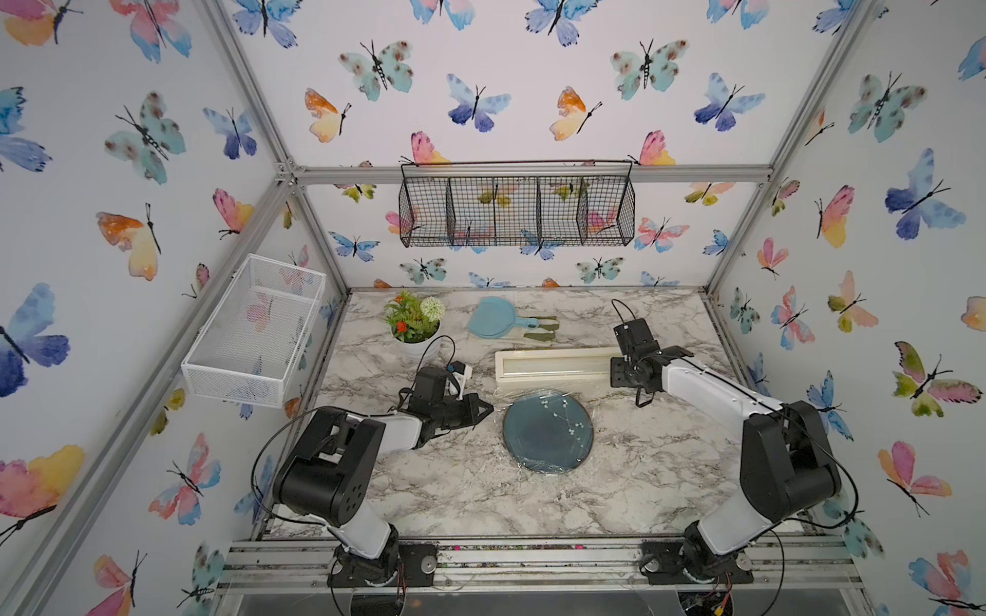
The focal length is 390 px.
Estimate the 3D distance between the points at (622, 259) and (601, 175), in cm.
32.3
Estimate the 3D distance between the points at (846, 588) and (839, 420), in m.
0.309
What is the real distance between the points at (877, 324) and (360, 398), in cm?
110.2
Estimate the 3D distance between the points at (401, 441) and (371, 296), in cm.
69.1
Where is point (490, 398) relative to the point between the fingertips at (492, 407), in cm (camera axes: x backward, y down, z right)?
-6.6, -1.0, -0.8
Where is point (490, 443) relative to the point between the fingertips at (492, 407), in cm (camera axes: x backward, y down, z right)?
1.1, 8.3, -0.4
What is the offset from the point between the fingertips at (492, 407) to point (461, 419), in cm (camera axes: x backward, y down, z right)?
9.1, 0.6, -6.4
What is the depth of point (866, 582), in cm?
73.4
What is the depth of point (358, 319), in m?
1.165
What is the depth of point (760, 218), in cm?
103.2
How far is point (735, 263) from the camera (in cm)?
115.6
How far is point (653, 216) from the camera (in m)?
1.082
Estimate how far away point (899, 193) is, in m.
0.659
